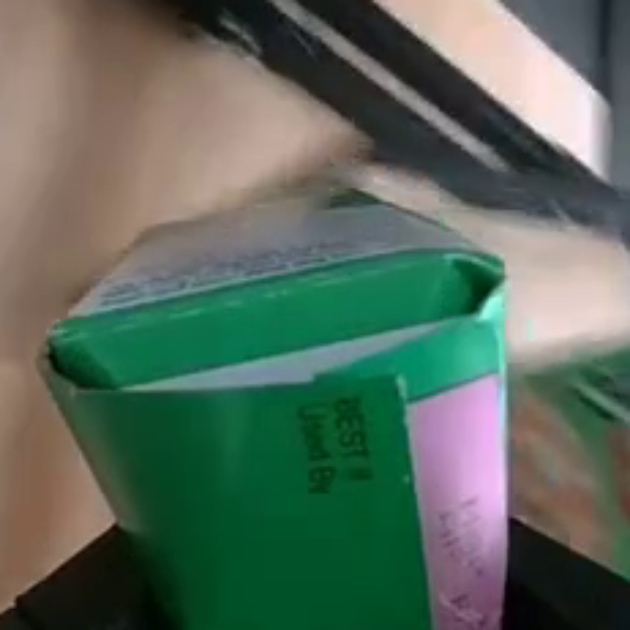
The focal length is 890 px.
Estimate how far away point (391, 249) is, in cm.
7.7
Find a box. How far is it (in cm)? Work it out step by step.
Position in the image: (279, 355)
Edge pixels: (128, 532), (502, 528)
Apparent span = sqrt((502 - 128)^2 + (532 - 528)^2) = 374 px
Actual span: about 3.3 cm
Distance = focal length * actual span / apparent span = 890 * 3.3 / 374 = 7.9 cm
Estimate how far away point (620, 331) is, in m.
0.381
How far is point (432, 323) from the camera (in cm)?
7.2
